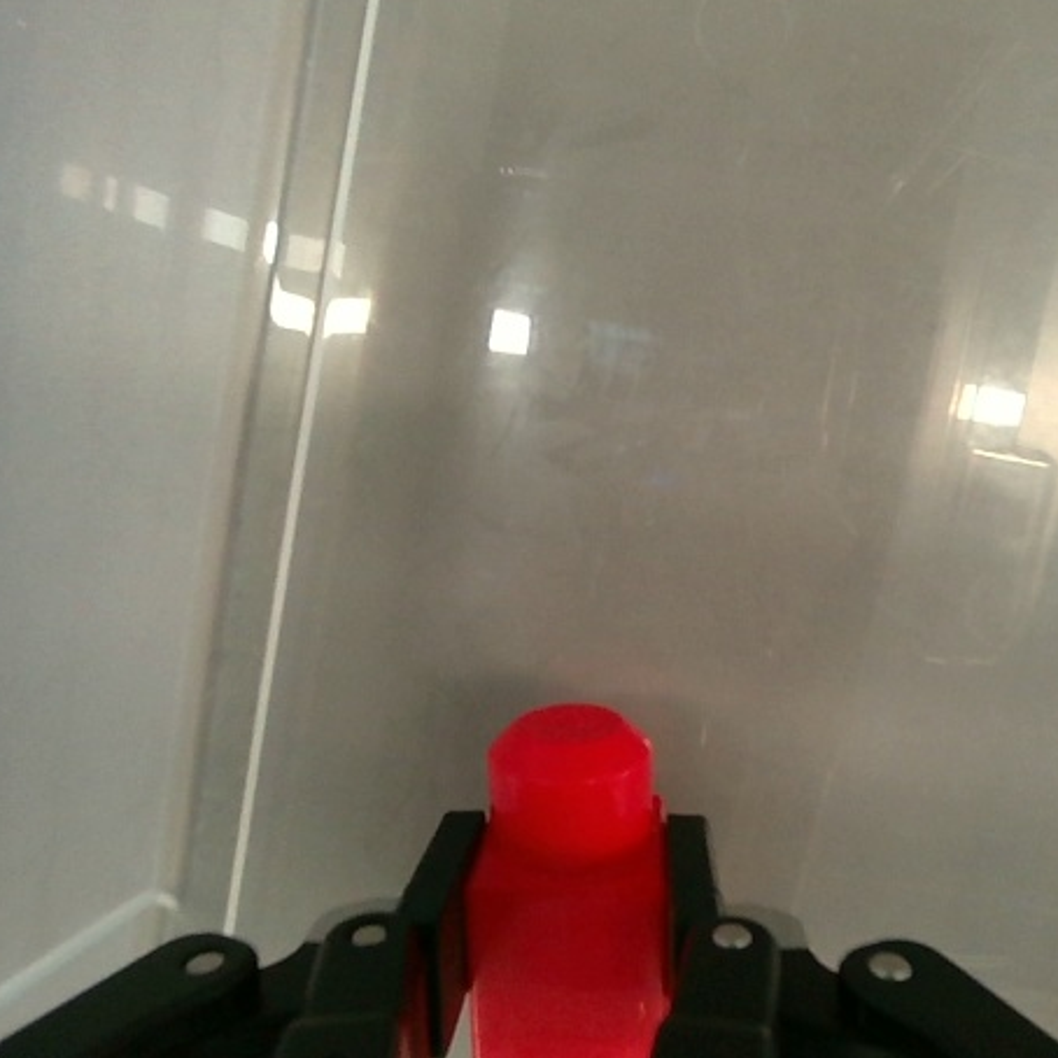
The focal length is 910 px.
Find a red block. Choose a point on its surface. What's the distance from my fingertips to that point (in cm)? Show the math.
Where the fingertips would meet: pixel (572, 903), depth ≈ 16.4 cm
Red block: pixel (567, 924), depth ≈ 13.4 cm
Forward = object depth − fingertip depth = 13.4 − 16.4 = -3.0 cm
Right of the fingertips ≈ 0.1 cm
Down from the fingertips ≈ -0.8 cm
Straight-line distance = √(forward² + right² + down²) = √((-3.0)² + 0.1² + (-0.8)²) = 3.1 cm
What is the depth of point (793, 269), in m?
0.16
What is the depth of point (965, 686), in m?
0.17
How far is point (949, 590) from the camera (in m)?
0.16
